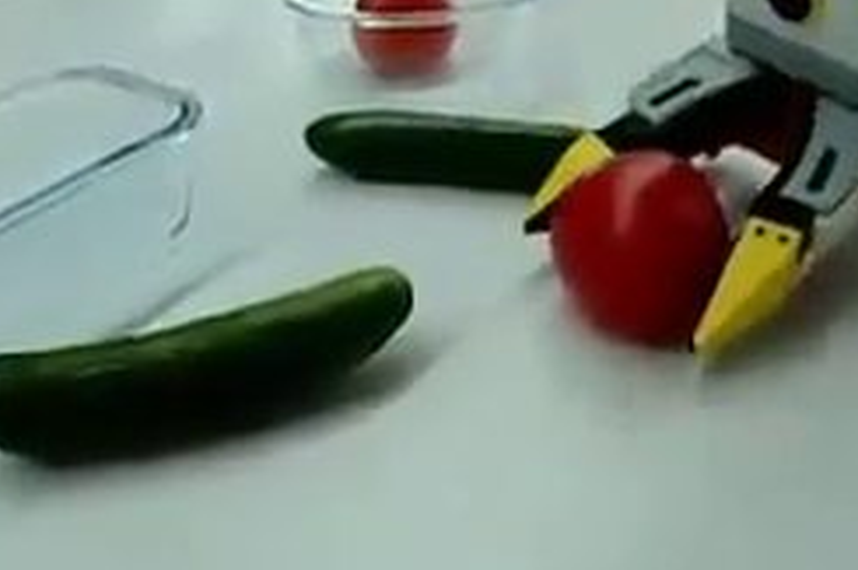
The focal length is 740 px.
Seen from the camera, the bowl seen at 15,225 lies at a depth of 0.229 m.
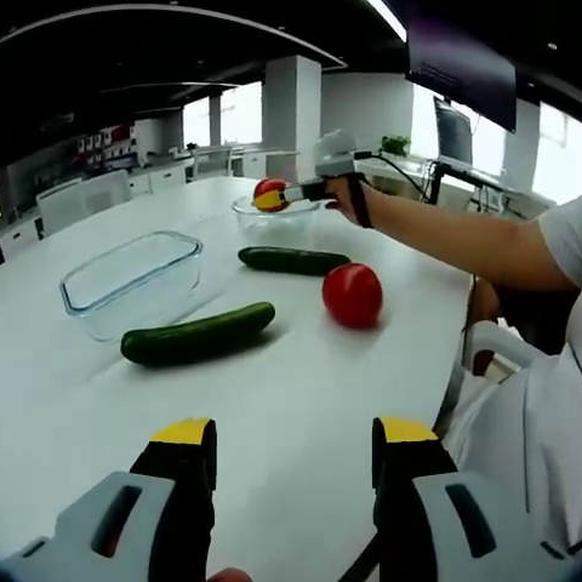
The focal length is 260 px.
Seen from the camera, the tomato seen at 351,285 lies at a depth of 0.251 m.
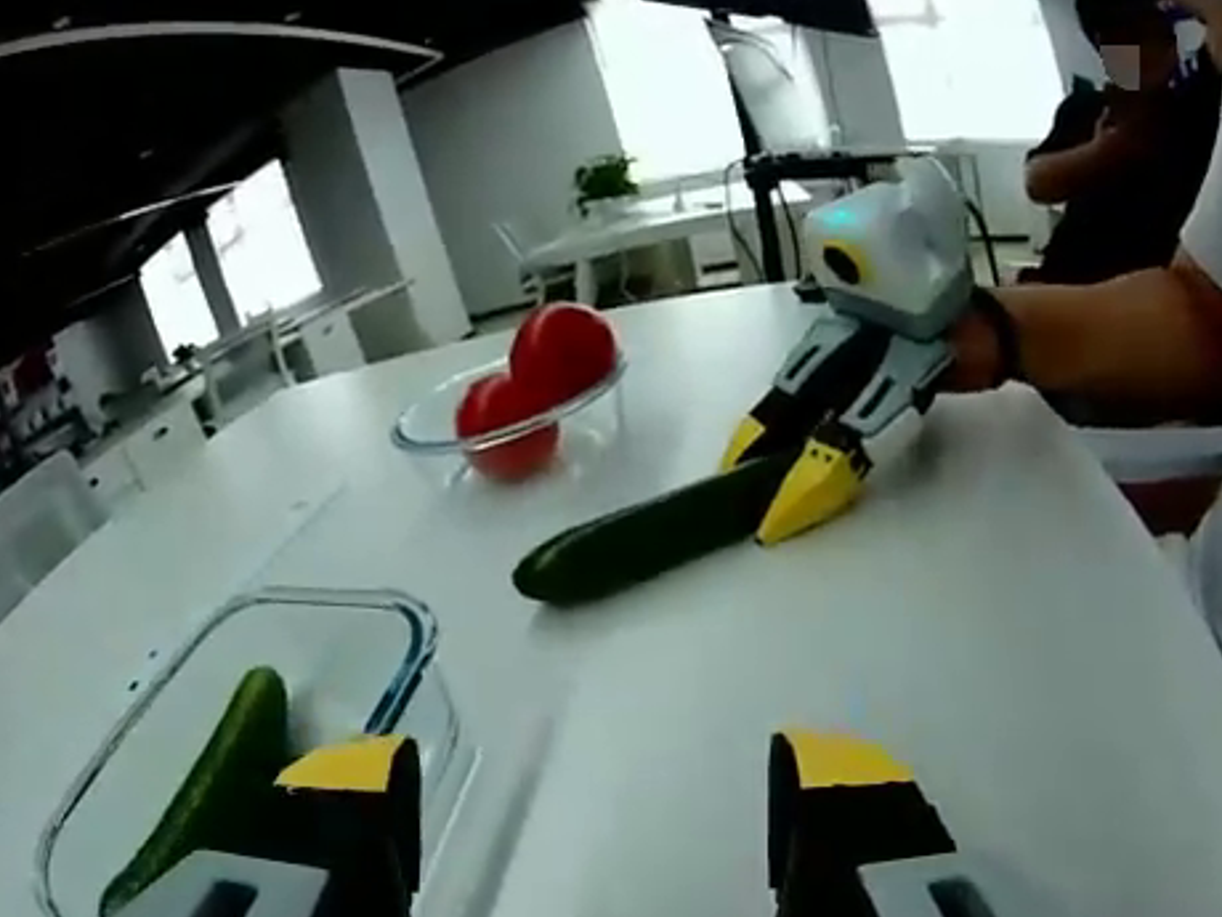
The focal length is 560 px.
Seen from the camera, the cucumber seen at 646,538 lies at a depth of 0.257 m.
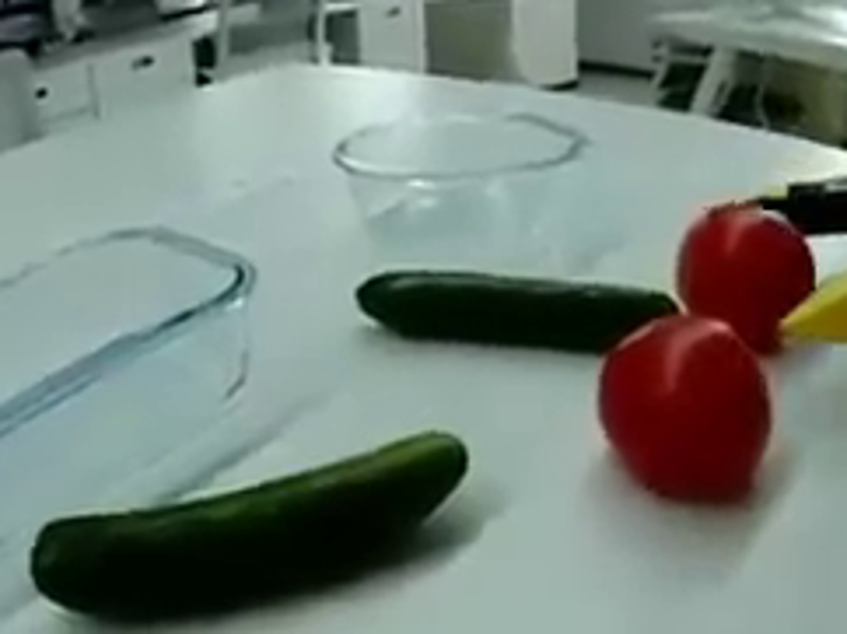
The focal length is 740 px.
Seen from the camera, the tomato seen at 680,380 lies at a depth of 0.255 m.
